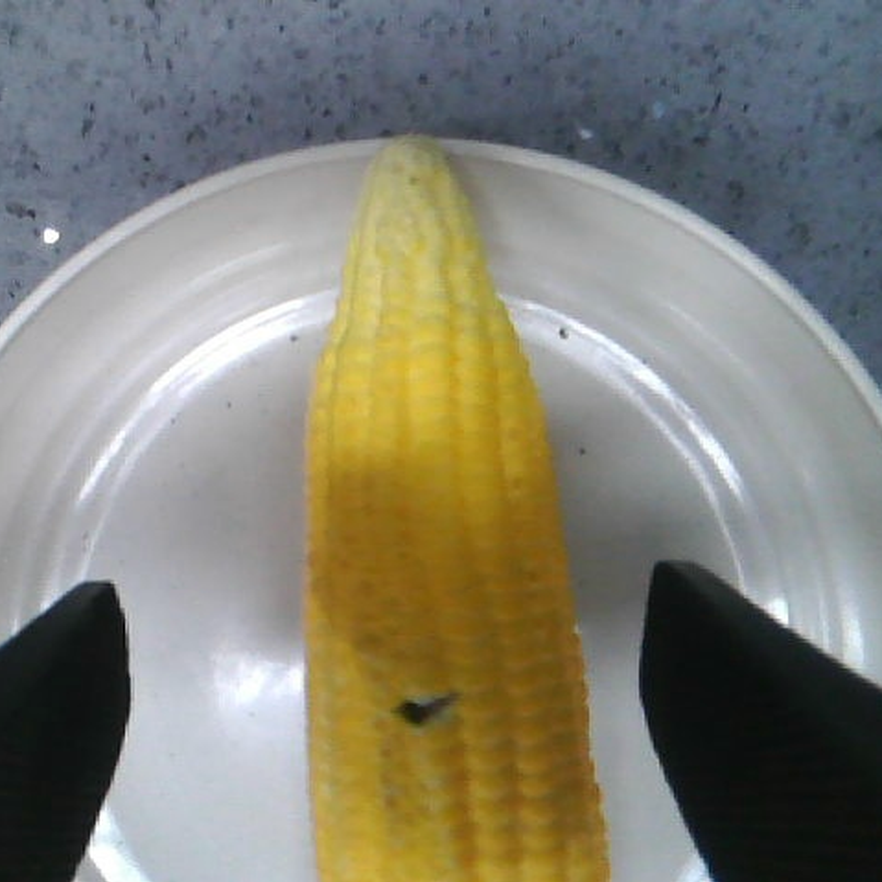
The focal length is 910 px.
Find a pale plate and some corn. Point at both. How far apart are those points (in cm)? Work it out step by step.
Pale plate: pixel (116, 441), depth: about 18.7 cm
Corn: pixel (452, 768), depth: about 12.8 cm
Difference in the image plane: about 7.7 cm
Depth difference = 18.7 - 12.8 = 5.9 cm
Total distance = sqrt(difference in the image plane^2 + depth difference^2) = sqrt(7.7^2 + 5.9^2) = 9.7 cm
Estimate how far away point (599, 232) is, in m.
0.178
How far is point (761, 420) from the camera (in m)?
0.180
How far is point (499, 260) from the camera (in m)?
0.184
